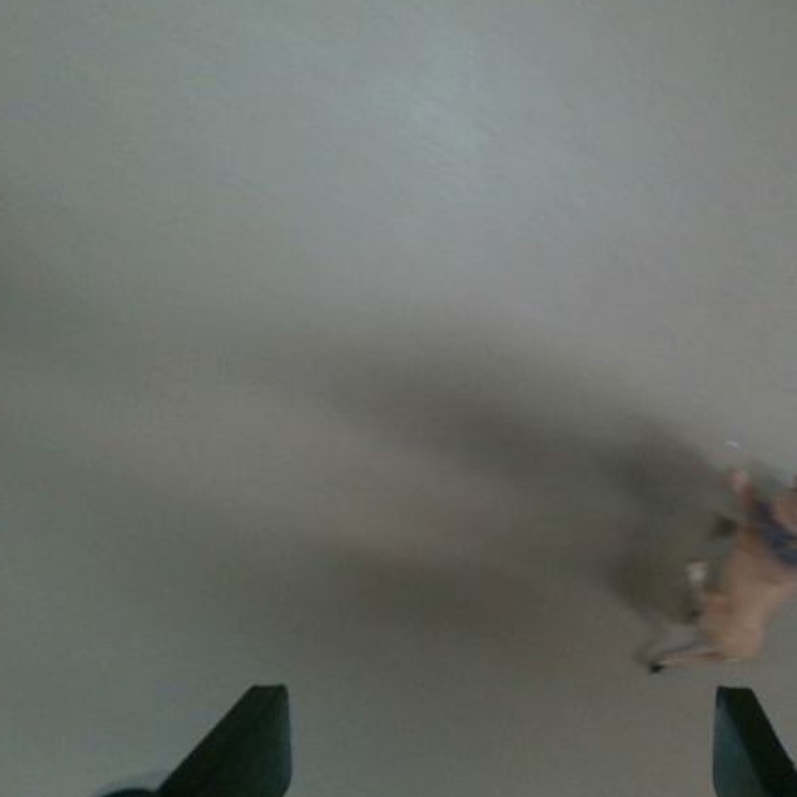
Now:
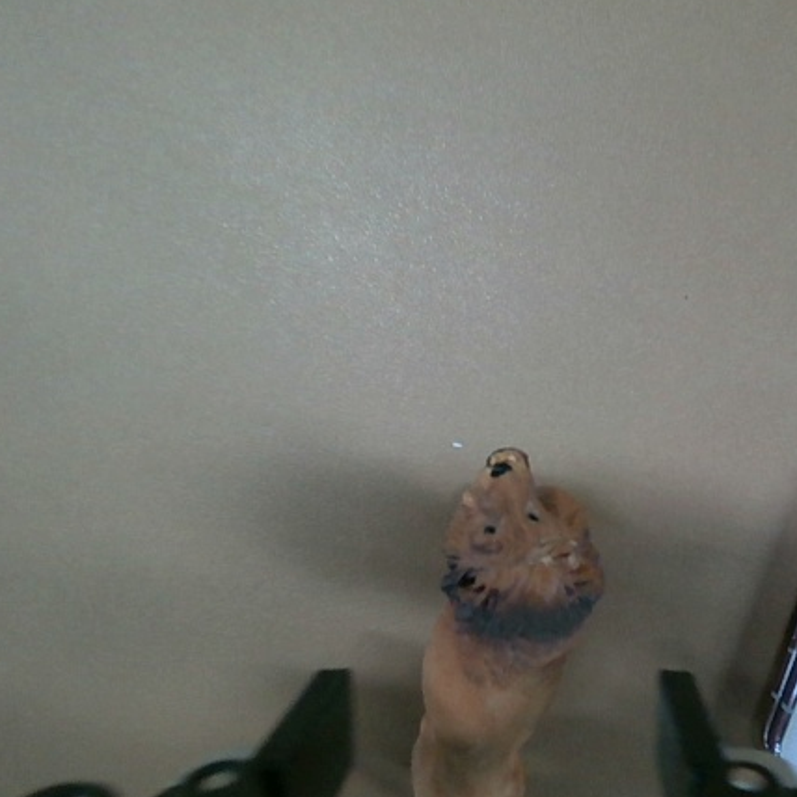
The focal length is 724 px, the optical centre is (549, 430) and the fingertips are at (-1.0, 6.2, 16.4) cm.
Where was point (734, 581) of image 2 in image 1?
out of view
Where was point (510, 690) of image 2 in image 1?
[784, 588]
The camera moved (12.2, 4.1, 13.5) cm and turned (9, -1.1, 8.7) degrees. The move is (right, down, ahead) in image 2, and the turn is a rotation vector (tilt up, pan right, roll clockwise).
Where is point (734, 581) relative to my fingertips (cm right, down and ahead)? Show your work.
Match in image 1: out of view, so can't triangulate
Depth by eye ~ 20.6 cm
Right of the camera = (x - centre x) * depth / focal length = (734 - 549) * 20.6 / 724 = 5.3 cm
Down from the camera = (y - centre y) * depth / focal length = (581 - 430) * 20.6 / 724 = 4.3 cm
From the fingertips = (right, down, depth) - fingertips = (5.3, 4.3, 20.6) - (-1.0, 6.2, 16.4) = (6.3, -1.9, 4.2) cm
Between the fingers? no
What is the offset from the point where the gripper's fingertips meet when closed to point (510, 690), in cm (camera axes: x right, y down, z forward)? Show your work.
Match in image 1: (784, 588)
Lens distortion: small
Corrected for the turn = (784, 588) rotated by (-9, 1.1, -8.7) degrees = (842, 672)
Parallax in x = 842 - 510 = 332 px
Pixels from centre = 842 - 549 = 293 px
Depth = (focal length * move right - pixels from centre * move ahead) / parallax = (724 * 12.2 - 293 * 13.5) / 332 = (8832.8 - 3955.5) / 332 = 4877.3 / 332 = 14.7 cm
Right of the camera = (x - centre x) * depth / focal length = (510 - 549) * 14.7 / 724 = -0.8 cm
Down from the camera = (y - centre y) * depth / focal length = (690 - 430) * 14.7 / 724 = 5.3 cm
From the fingertips = (right, down, depth) - fingertips = (-0.8, 5.3, 14.7) - (-1.0, 6.2, 16.4) = (0.2, -0.9, -1.7) cm
Between the fingers? maybe
